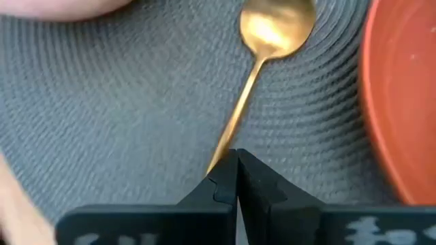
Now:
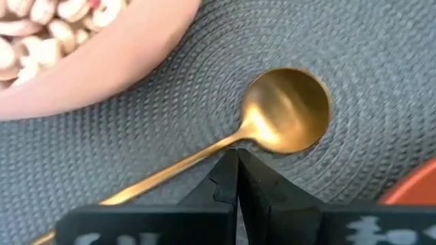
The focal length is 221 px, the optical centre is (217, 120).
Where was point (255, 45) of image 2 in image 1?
out of view
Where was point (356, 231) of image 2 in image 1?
on the gripper
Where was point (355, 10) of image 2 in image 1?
out of view
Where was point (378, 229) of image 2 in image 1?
on the gripper
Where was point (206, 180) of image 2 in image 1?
on the gripper
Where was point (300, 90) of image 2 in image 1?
out of view
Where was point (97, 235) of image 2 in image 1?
on the gripper
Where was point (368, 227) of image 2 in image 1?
on the gripper
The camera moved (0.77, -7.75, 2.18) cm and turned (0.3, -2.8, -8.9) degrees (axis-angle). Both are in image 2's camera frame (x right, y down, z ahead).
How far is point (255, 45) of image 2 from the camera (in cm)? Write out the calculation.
In image 1: out of view, so can't triangulate
Estimated depth ≈ 11.7 cm
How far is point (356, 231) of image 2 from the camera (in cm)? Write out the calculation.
In image 1: it moves with the camera, so can't triangulate
Estimated depth ≈ 3.4 cm
